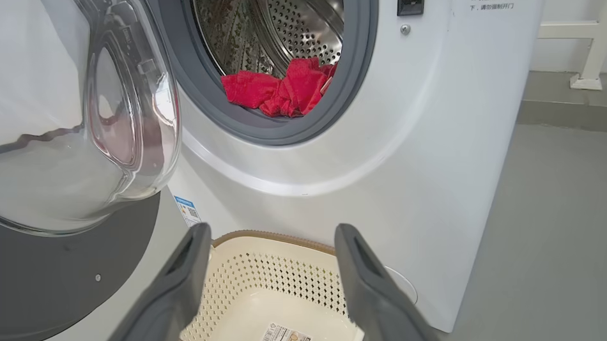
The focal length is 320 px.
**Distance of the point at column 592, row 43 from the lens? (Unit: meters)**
1.015 meters

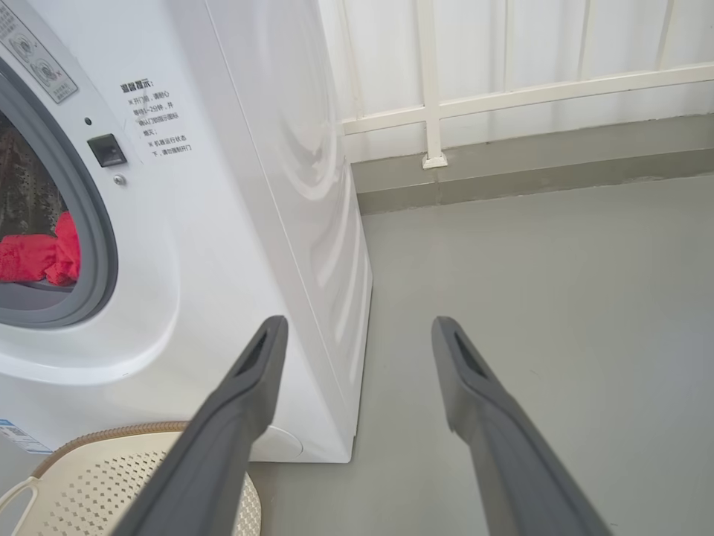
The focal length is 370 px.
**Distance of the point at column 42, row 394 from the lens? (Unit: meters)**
0.473 meters

